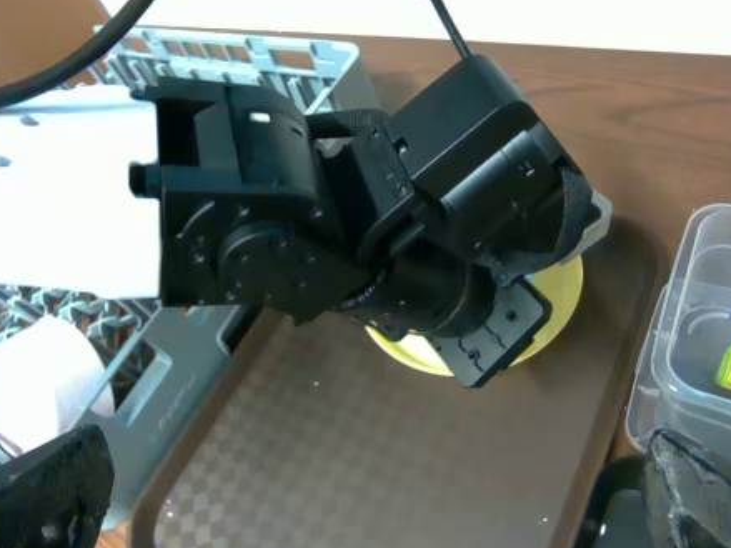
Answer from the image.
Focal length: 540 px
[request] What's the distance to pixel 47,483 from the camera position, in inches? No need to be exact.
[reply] about 3 in
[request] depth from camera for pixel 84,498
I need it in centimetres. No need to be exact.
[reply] about 9 cm
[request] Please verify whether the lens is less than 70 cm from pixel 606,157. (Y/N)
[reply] Y
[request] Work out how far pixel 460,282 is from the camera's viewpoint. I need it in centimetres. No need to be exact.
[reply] about 26 cm
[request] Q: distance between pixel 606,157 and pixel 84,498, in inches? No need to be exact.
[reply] about 20 in
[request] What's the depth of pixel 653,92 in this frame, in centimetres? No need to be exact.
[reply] about 53 cm
